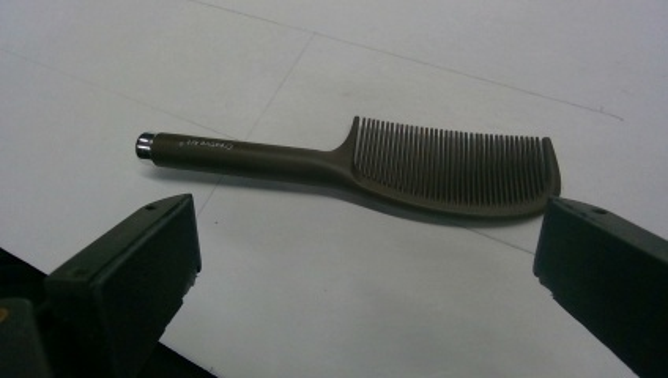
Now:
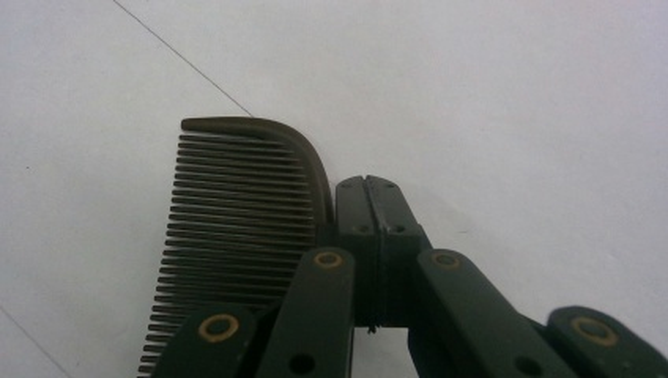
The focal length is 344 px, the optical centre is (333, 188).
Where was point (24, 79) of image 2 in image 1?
[153, 37]
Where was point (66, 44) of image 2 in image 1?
[166, 20]
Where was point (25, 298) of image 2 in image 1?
[179, 109]
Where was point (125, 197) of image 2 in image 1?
[210, 63]
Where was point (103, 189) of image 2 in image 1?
[200, 63]
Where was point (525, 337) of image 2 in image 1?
on the gripper
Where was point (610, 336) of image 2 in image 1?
on the gripper
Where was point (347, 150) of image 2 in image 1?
[307, 17]
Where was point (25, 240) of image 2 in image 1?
[172, 90]
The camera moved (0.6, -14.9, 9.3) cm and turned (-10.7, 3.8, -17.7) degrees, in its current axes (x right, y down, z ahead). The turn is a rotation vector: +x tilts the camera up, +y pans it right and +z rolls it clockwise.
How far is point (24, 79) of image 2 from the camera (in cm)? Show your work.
In image 1: (153, 37)
Lens distortion: small
Corrected for the turn = (153, 37) rotated by (10.7, -3.8, 17.7) degrees = (173, -117)
Disparity in y = -117 − 79 = -196 px
Pixels from centre = -117 − 188 = -305 px
Depth = (focal length × move down − pixels from centre × move ahead) ÷ disparity = (344 × (-14.9) − (-305) × 9.3) ÷ (-196) = (-5125.6 − (-2836.5)) ÷ (-196) = -2289.1 ÷ (-196) = 11.7 cm
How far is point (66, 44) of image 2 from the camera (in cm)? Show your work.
In image 1: (166, 20)
Lens distortion: small
Corrected for the turn = (166, 20) rotated by (10.7, -3.8, 17.7) degrees = (193, -133)
Disparity in y = -133 − 44 = -177 px
Pixels from centre = -133 − 188 = -321 px
Depth = (focal length × move down − pixels from centre × move ahead) ÷ disparity = (344 × (-14.9) − (-321) × 9.3) ÷ (-177) = (-5125.6 − (-2985.3)) ÷ (-177) = -2140.3 ÷ (-177) = 12.1 cm
